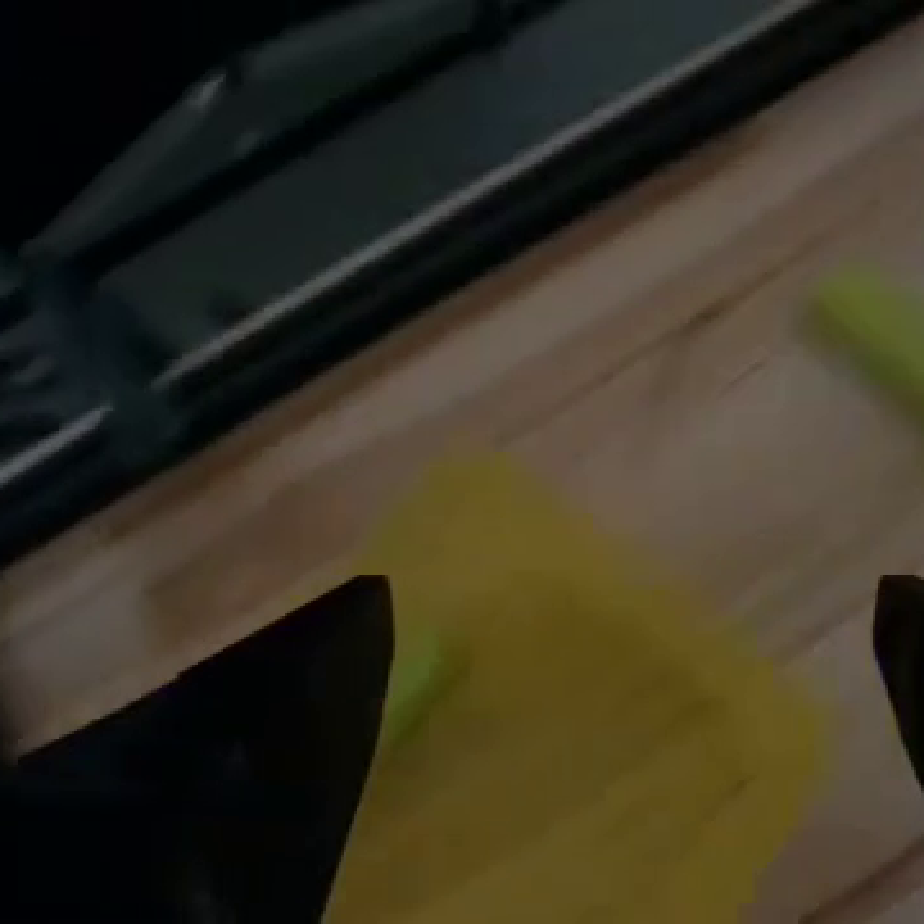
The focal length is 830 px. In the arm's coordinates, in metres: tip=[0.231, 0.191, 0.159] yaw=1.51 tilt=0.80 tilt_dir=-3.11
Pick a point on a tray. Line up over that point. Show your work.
Tray: pixel (578, 745)
Where the gripper would land: (640, 754)
Error right in the picture ~ -0.018 m
Error up in the picture ~ 0.003 m
Picture right, in the arm's axes = (cos(yaw), sin(yaw)) = (cos(1.51), sin(1.51)) = (0.061, 0.998)
Picture up, in the arm's axes = (-sin(yaw), cos(yaw)) = (-0.998, 0.061)
Move = error right * picture right + error up * picture up = -0.018 * (0.061, 0.998) + 0.003 * (-0.998, 0.061) = (-0.004, -0.018) m
New position = tip + move = (0.231, 0.191) + (-0.004, -0.018) = (0.227, 0.173) m
Distance to move = sqrt((-0.004)**2 + (-0.018)**2) = 0.018 m
Lined up already (within 0.02 m)? 0.018 < 0.02, so yes
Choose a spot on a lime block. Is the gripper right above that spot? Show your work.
Lime block: pixel (409, 691)
Where the gripper would land: (640, 754)
Error right in the picture ~ -0.069 m
Error up in the picture ~ 0.018 m
Picture right, in the arm's axes = (cos(yaw), sin(yaw)) = (cos(1.51), sin(1.51)) = (0.061, 0.998)
Picture up, in the arm's axes = (-sin(yaw), cos(yaw)) = (-0.998, 0.061)
Move = error right * picture right + error up * picture up = -0.069 * (0.061, 0.998) + 0.018 * (-0.998, 0.061) = (-0.022, -0.068) m
New position = tip + move = (0.231, 0.191) + (-0.022, -0.068) = (0.209, 0.123) m
Distance to move = sqrt((-0.022)**2 + (-0.068)**2) = 0.071 m
Lined up (within 0.02 m)? 0.071 >= 0.02, so no
